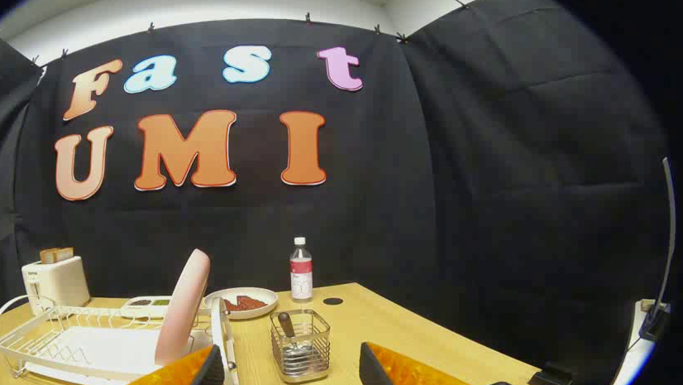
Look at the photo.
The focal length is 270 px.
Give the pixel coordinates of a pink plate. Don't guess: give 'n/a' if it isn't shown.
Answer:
(183, 307)
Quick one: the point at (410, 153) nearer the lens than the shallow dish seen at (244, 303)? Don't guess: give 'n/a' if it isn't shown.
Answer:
no
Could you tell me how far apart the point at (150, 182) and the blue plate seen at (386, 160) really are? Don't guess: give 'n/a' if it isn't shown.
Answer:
n/a
